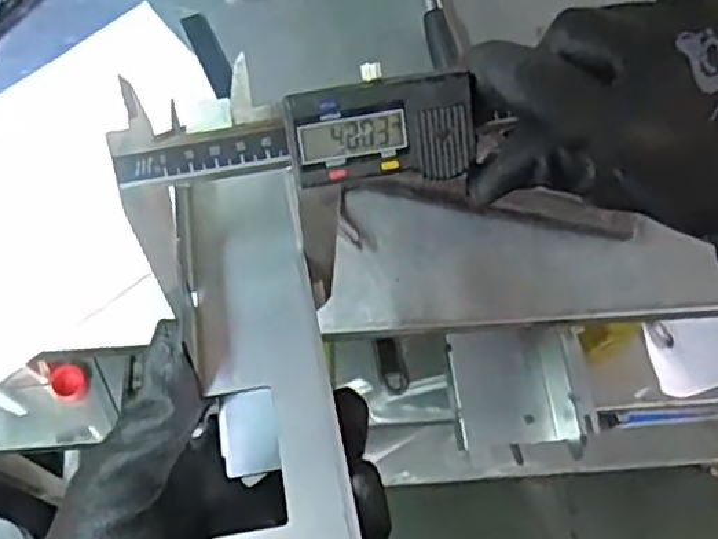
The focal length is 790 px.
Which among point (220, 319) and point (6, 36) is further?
point (6, 36)

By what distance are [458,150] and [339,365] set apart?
2.111 feet

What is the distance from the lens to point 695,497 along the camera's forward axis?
1.505 metres

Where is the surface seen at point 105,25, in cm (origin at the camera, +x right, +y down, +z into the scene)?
(-22.5, -21.6, 67.5)

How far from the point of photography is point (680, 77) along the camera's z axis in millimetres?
270

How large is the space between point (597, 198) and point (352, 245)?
0.300 meters

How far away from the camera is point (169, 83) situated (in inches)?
25.60

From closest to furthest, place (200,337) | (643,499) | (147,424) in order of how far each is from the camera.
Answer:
(147,424) < (200,337) < (643,499)

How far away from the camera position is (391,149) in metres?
0.301

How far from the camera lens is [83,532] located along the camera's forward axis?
0.251m

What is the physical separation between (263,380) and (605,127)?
14.7 cm

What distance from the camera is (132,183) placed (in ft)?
0.974

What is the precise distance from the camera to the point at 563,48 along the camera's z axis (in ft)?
0.954

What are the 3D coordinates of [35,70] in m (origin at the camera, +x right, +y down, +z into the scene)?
(-0.276, -0.170, 0.648)

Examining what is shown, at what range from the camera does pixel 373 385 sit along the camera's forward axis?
3.032 ft

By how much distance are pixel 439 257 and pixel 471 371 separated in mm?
297

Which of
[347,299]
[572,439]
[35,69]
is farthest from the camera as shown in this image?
[572,439]

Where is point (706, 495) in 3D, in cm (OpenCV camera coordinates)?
(61.9, 40.4, 150.3)

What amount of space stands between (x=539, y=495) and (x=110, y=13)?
47.00 inches

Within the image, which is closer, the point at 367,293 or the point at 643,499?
the point at 367,293

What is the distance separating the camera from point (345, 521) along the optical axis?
244mm

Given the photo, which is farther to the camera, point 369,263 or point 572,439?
point 572,439

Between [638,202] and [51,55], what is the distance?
54.1 centimetres
